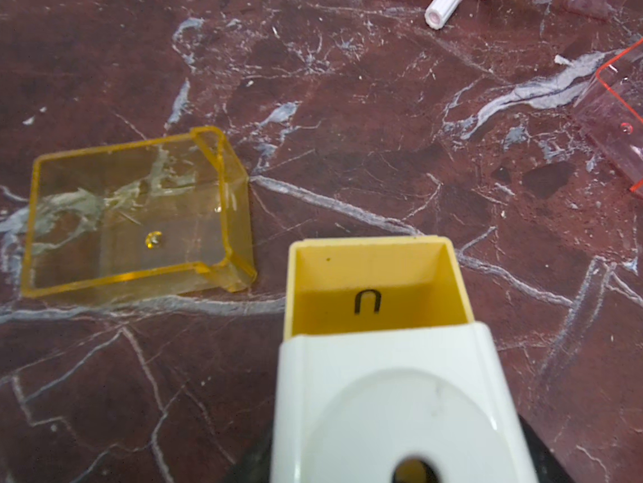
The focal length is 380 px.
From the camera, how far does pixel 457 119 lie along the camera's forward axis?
0.172m

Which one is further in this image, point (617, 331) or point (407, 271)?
point (617, 331)

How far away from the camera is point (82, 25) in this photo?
0.193 meters

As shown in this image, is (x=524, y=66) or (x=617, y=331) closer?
(x=617, y=331)

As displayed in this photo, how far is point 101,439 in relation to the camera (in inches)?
5.77

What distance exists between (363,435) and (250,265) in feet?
0.303

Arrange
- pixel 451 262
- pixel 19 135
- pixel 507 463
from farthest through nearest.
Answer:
pixel 19 135
pixel 451 262
pixel 507 463

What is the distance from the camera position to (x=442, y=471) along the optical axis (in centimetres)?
6.2

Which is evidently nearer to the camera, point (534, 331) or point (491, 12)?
point (534, 331)

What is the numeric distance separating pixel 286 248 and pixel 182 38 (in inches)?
4.33

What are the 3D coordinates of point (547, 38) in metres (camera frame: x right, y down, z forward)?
(0.125, -0.105, 0.183)

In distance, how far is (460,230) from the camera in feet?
0.516

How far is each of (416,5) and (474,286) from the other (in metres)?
0.144

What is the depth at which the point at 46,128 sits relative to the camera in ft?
0.589

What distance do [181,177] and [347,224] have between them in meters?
0.071

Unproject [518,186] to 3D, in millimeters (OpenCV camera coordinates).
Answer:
(92, -24, 161)

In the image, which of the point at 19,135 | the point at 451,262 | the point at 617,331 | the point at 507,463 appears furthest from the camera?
the point at 19,135

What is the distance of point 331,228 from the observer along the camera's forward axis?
161 millimetres

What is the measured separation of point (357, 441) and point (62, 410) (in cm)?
12.5

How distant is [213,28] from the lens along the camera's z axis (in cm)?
19.1

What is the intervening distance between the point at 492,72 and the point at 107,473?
8.67 inches

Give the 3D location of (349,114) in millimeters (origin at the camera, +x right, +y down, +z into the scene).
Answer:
(14, -56, 175)

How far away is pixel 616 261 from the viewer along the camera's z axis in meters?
0.149
